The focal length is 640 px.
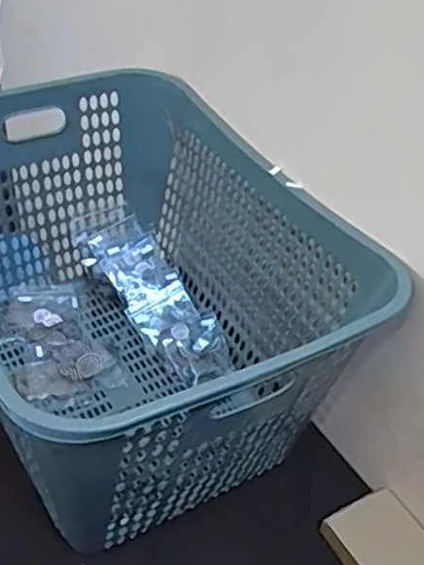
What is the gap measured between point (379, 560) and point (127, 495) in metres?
0.329

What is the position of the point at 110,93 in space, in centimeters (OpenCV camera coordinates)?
(-15.1, -27.9, 94.6)

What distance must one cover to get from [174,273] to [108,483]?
0.488 metres

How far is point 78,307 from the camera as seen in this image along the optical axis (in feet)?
3.375

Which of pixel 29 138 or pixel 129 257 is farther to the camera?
pixel 129 257

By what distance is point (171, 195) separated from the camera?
1029 mm

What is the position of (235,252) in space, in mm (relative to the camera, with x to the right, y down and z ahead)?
(34, -46, 981)

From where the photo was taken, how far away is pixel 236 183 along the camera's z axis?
0.949 metres

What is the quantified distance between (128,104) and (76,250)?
0.255 meters

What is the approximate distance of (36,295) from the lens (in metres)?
1.040

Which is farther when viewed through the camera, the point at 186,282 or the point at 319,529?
the point at 186,282

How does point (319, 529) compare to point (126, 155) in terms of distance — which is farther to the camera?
point (126, 155)

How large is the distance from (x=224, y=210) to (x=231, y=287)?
11.8cm

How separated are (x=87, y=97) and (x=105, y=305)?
0.327 meters

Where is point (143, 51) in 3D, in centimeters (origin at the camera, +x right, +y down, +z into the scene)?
(-18.3, -61.6, 171.9)

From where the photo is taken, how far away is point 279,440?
30.25 inches

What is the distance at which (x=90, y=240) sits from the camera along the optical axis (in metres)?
1.063

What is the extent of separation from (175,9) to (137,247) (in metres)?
0.904

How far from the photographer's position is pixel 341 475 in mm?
834

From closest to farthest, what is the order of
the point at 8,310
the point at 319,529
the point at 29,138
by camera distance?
the point at 319,529 < the point at 29,138 < the point at 8,310

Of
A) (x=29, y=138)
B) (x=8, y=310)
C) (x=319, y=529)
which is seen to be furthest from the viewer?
(x=8, y=310)

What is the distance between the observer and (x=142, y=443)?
558 mm

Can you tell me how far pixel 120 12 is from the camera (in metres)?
1.620
